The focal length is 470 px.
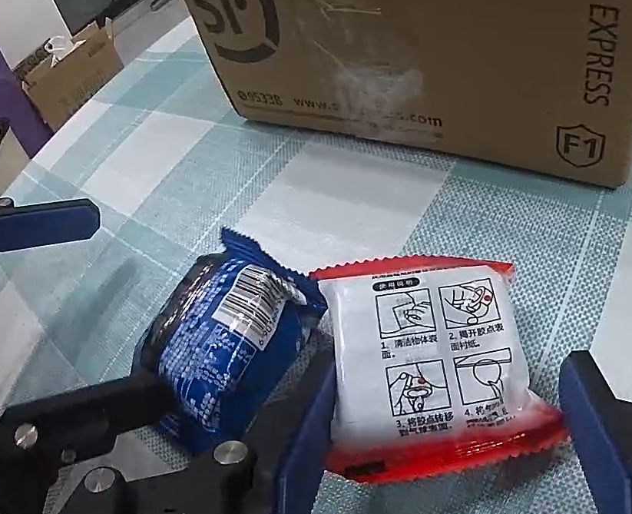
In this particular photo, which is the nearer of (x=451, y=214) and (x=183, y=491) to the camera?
(x=183, y=491)

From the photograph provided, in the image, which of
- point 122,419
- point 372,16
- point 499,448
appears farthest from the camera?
point 372,16

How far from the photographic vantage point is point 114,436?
12.3 centimetres

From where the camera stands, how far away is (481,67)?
140 millimetres

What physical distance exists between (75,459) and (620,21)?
0.19 meters

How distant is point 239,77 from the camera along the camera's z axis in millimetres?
224

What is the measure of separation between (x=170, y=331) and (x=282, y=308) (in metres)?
0.04

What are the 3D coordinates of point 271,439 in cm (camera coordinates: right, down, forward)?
(-1.0, 3.6, 9.0)

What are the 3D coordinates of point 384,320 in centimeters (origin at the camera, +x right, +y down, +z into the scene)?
(1.7, 1.6, 11.7)

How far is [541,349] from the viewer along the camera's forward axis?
12.7 centimetres

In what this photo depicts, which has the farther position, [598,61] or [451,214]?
[451,214]

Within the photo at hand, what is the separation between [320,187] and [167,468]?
0.424 ft

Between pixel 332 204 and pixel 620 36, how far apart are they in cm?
12.7

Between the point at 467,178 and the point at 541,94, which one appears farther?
the point at 467,178

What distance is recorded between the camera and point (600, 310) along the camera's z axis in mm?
126

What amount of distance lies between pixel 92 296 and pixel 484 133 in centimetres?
19.6

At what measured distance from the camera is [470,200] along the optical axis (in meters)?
0.17

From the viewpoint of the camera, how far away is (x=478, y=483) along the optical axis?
0.11m

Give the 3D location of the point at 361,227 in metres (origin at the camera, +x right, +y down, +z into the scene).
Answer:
(0.017, -0.011, 0.182)

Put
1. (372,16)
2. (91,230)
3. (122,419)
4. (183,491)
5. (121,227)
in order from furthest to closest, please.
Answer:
(121,227) → (91,230) → (372,16) → (122,419) → (183,491)

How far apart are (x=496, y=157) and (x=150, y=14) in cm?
268.8

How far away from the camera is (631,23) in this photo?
0.312 feet

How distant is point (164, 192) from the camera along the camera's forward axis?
0.810 ft
